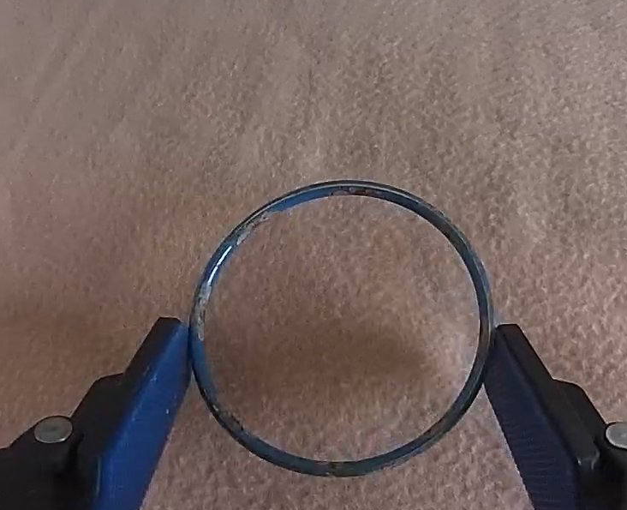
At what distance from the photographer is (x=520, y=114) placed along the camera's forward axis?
0.528 ft

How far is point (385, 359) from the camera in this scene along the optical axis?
134 mm

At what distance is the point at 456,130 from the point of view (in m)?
0.160

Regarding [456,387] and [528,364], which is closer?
[528,364]

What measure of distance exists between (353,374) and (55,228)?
102mm

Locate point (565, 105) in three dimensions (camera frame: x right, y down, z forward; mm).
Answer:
(87, -49, 161)

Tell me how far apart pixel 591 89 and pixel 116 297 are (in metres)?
0.173

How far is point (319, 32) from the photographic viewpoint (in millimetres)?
180

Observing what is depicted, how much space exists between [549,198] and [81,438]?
0.458 ft

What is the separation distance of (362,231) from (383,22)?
0.086 meters

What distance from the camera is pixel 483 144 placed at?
157mm

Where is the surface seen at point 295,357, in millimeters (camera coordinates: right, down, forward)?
(-5, 27, 136)

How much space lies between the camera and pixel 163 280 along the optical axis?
0.146 meters

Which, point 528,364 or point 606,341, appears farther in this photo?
point 606,341

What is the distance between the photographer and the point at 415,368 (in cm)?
13.3

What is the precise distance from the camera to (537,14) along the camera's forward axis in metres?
0.180

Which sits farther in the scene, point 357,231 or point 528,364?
point 357,231

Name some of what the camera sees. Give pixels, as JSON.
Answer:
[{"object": "blue bangle", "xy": [342, 328]}]
